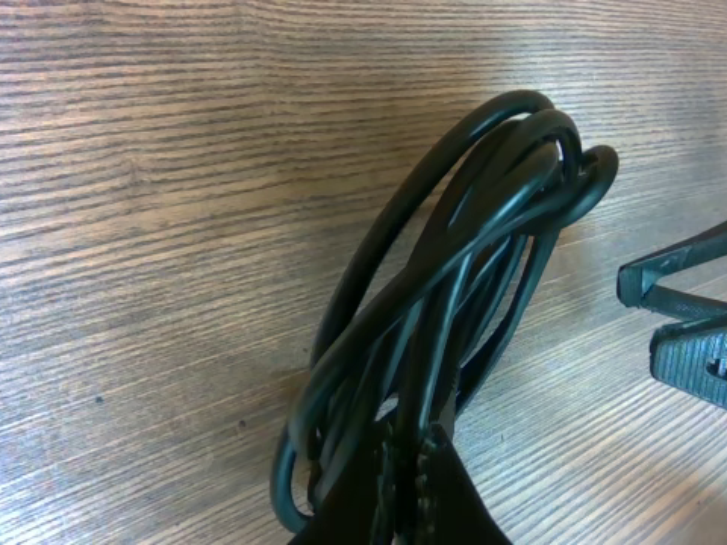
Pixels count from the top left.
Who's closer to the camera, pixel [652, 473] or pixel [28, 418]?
Pixel [28, 418].
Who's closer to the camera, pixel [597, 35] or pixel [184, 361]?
Pixel [184, 361].
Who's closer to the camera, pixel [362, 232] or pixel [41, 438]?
Pixel [41, 438].
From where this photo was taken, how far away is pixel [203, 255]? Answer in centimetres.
14.7 centimetres.
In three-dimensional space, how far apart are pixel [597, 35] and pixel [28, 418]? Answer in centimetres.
24.7 centimetres.
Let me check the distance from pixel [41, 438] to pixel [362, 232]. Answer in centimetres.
10.7 centimetres.
